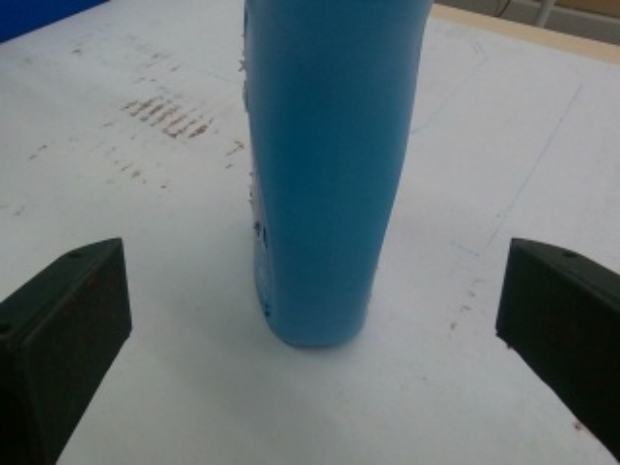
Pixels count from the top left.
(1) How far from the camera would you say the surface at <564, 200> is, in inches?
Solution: Measured from the camera, the surface at <564, 200> is 9.5 in away.
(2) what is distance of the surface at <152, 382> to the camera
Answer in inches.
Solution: The surface at <152, 382> has a depth from the camera of 6.5 in.
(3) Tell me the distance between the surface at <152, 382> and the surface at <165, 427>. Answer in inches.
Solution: As the crow flies, the surface at <152, 382> to the surface at <165, 427> is 0.8 in.
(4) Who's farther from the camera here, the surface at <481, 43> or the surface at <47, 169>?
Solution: From the camera's viewpoint, the farther of the surface at <481, 43> and the surface at <47, 169> is the surface at <481, 43>.
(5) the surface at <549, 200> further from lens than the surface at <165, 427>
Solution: Yes
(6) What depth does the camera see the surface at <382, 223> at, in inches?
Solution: The range from the camera to the surface at <382, 223> is 5.2 in.
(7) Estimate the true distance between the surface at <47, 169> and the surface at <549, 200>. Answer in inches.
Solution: The actual distance between the surface at <47, 169> and the surface at <549, 200> is close to 11.7 in.
